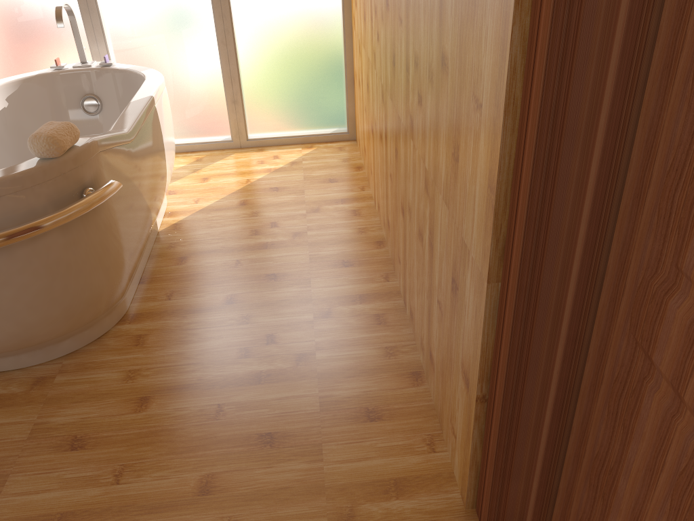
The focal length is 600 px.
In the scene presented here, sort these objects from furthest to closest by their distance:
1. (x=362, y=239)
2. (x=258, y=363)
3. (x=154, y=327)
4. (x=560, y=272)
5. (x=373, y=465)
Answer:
(x=362, y=239) → (x=154, y=327) → (x=258, y=363) → (x=373, y=465) → (x=560, y=272)

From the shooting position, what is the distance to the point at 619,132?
33.8 inches

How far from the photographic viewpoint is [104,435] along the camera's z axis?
1703mm

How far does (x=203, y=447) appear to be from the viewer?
5.42 ft

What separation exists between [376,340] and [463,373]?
0.68m

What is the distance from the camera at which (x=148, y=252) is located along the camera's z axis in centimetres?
255

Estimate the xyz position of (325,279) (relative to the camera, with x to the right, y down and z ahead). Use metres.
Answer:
(-0.08, 0.08, 2.34)

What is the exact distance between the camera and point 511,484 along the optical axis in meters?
1.30

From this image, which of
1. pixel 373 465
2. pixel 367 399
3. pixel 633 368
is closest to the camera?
pixel 633 368

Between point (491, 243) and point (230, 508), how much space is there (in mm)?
940

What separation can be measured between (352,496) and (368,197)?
172cm

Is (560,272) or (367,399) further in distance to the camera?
(367,399)

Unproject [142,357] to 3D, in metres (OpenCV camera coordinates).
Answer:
(-0.68, 0.32, 1.99)

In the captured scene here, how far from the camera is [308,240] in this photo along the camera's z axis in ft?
8.58

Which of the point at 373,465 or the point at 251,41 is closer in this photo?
the point at 373,465

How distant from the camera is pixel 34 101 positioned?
293 cm

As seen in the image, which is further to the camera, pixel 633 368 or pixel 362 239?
pixel 362 239

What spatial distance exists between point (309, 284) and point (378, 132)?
0.72 metres

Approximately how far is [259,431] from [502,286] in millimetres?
906

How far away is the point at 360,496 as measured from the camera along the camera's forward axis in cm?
150

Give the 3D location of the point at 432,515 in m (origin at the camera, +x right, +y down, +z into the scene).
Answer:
(0.21, 0.61, 1.44)

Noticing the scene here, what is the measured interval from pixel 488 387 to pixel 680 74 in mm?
719

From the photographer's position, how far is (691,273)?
759 millimetres
